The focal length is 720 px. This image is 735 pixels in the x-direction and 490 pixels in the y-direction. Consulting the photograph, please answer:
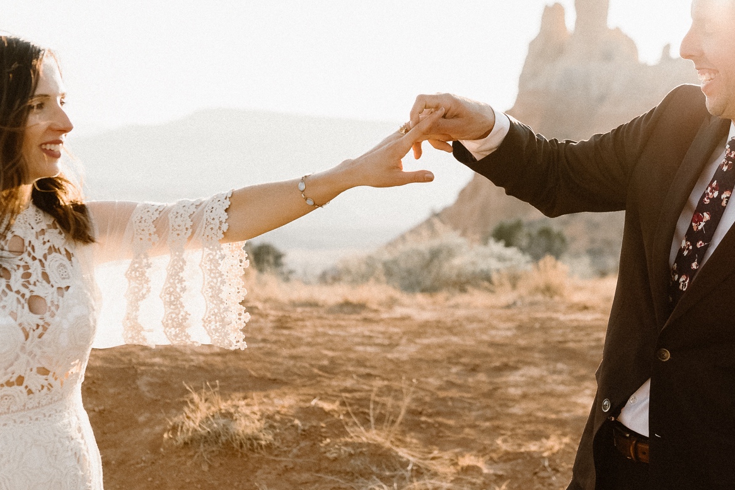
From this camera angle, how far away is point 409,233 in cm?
2614

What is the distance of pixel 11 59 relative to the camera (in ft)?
6.68

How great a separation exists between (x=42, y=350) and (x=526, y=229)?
2517 centimetres

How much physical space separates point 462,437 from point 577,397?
1553 mm

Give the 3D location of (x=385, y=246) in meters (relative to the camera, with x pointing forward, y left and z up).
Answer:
(21.27, -0.54, -0.05)

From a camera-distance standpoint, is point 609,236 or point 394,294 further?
point 609,236

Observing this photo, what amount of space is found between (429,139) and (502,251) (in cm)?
1360

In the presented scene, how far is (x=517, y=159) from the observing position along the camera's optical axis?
103 inches

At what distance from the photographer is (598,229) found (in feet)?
98.8

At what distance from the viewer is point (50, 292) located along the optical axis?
2.10 meters

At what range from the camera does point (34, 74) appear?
81.3 inches

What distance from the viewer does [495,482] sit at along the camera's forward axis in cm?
408

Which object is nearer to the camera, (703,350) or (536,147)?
(703,350)

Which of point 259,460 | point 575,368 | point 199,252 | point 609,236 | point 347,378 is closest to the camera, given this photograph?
point 199,252

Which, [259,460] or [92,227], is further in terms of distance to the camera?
[259,460]

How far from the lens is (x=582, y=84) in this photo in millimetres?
39588

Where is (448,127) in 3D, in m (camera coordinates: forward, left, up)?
(2.65, -0.30, 0.43)

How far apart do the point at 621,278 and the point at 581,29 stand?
4364 cm

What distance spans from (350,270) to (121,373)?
1003 centimetres

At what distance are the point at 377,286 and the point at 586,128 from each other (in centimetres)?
3064

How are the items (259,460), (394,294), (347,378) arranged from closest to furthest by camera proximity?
1. (259,460)
2. (347,378)
3. (394,294)

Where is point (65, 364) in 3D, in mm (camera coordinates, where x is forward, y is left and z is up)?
(2125, 863, -342)

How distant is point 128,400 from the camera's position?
4.79 meters
